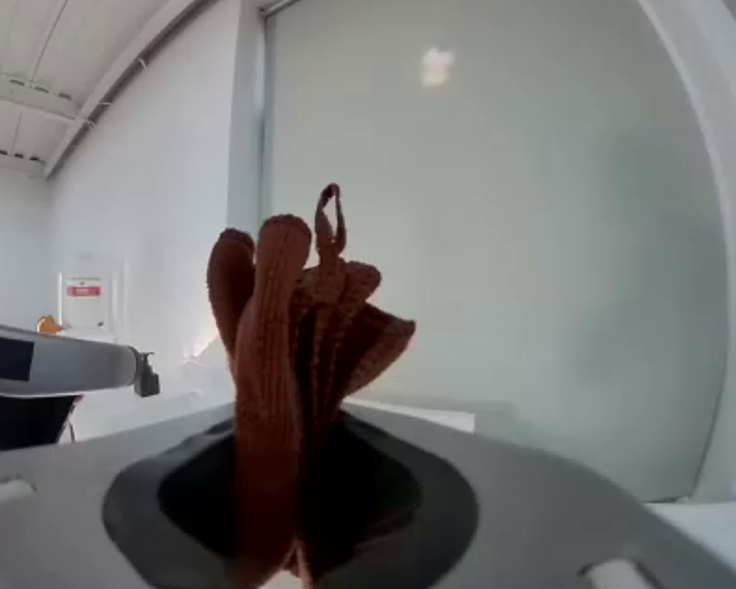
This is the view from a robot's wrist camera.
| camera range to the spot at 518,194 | 0.745m |
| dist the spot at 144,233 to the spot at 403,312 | 1.326m |
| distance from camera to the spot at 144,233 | 1.126m |
